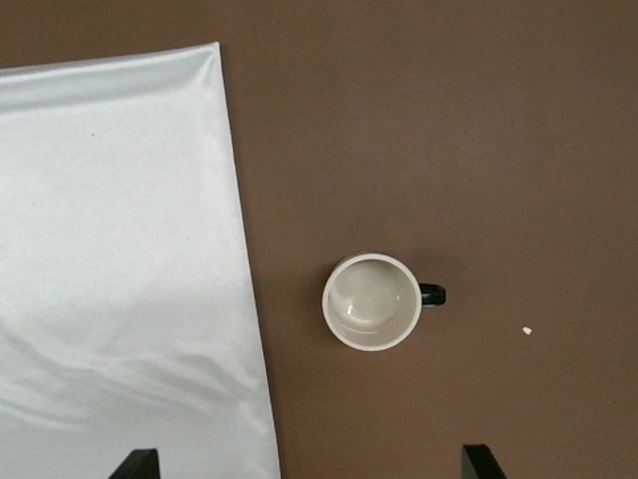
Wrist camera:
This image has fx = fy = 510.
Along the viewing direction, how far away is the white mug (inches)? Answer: about 22.3 inches
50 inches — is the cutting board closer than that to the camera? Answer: cutting board not found
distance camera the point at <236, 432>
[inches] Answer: about 22.9 inches
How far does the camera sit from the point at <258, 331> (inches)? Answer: about 22.7 inches
